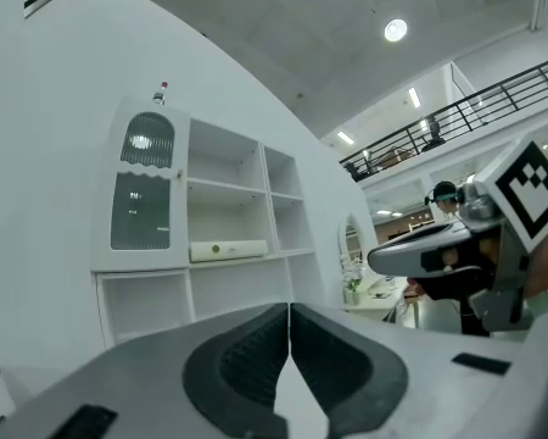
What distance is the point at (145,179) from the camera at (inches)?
21.6 in
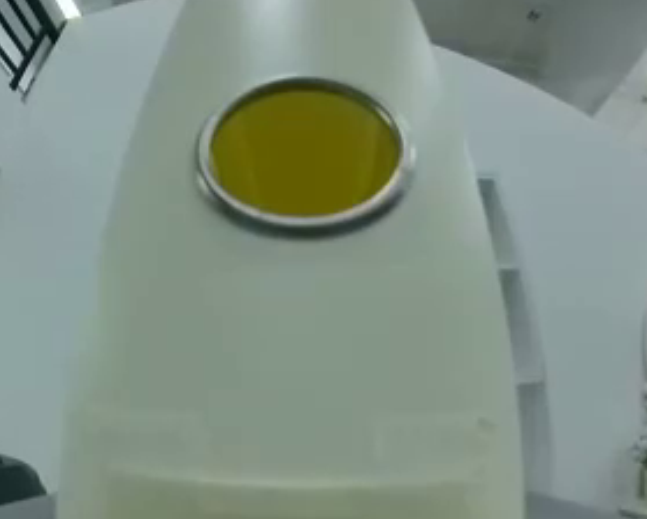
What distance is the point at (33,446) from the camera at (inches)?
34.6 in
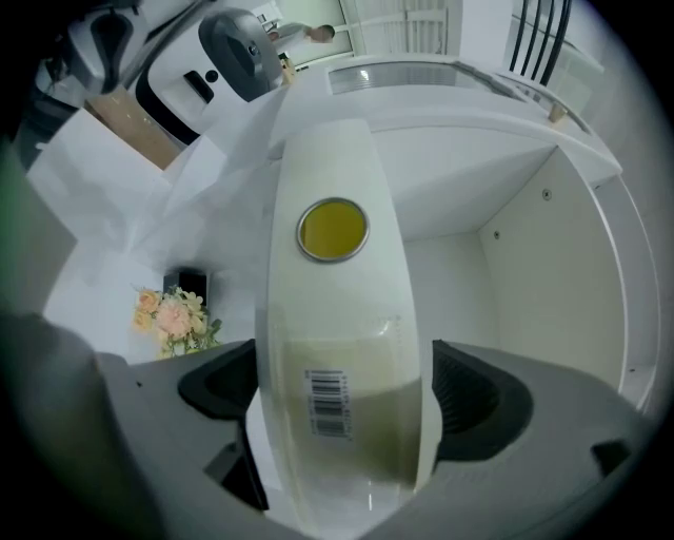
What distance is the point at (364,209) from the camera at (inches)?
2.5 in
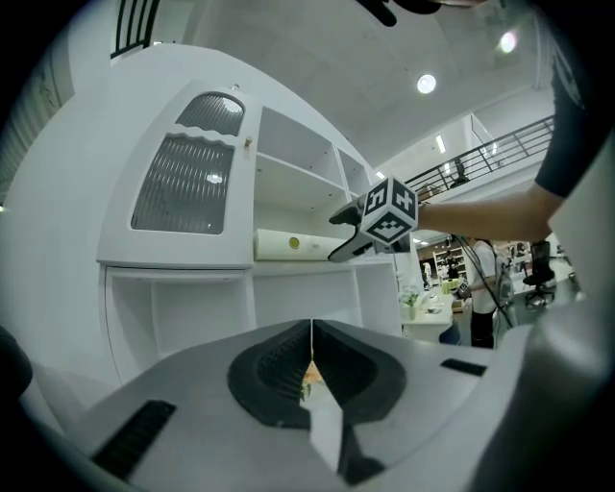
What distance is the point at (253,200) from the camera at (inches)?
12.2 in
